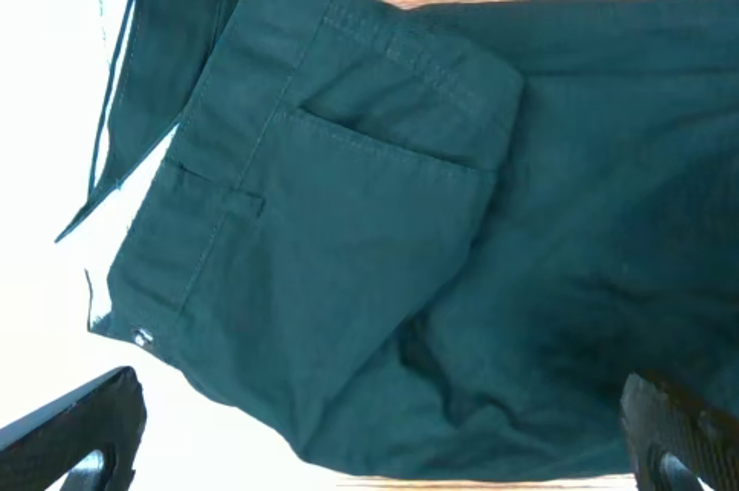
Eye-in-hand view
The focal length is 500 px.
**How far apart are the jaw tips and the cloth at [623, 116] (mm)? A rough figure will do.**
270

